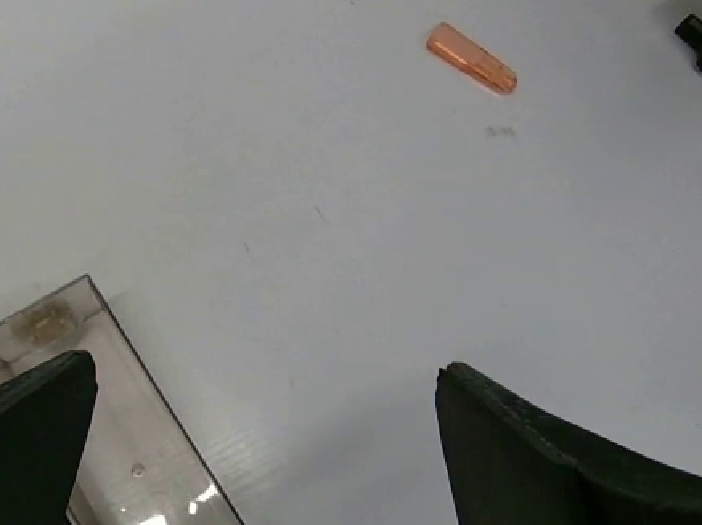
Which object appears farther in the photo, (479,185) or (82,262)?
(479,185)

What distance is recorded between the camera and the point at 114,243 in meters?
0.450

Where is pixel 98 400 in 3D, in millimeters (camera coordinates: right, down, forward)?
(-171, 94, 408)

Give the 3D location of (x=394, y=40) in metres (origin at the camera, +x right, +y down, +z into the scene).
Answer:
(0.036, -0.191, 0.565)

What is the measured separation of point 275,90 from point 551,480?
477 mm

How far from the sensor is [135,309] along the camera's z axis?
0.436m

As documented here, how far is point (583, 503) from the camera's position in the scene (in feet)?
0.257

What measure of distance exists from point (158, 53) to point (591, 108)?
1.228ft

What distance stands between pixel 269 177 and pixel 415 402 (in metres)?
0.203

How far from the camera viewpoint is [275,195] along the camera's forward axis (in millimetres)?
490

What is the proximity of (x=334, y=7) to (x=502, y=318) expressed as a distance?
12.01 inches

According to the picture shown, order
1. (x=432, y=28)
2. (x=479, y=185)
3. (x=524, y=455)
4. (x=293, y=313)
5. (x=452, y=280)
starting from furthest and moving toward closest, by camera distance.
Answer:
(x=432, y=28)
(x=479, y=185)
(x=452, y=280)
(x=293, y=313)
(x=524, y=455)

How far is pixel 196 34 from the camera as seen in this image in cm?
52.8

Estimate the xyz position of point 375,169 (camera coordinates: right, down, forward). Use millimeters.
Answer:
(18, -74, 515)

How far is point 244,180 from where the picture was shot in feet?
1.603

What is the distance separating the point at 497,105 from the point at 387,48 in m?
0.105

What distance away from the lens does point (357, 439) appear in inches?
17.11

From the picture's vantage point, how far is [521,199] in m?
0.531

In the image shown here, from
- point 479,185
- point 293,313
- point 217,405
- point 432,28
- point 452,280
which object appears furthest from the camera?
point 432,28

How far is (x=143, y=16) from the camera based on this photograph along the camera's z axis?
1.721 ft

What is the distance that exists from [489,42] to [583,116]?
105 mm

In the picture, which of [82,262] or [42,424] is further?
[82,262]

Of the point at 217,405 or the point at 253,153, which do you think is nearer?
the point at 217,405
